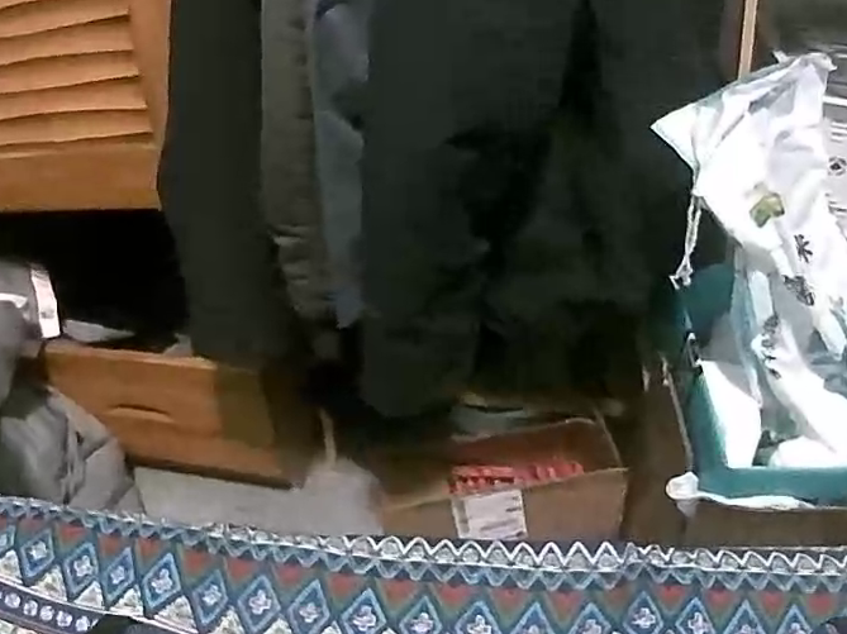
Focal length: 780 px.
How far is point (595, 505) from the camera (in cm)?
84.3
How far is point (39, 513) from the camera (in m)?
0.52
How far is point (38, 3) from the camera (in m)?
0.60
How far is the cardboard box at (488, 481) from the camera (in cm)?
91.5
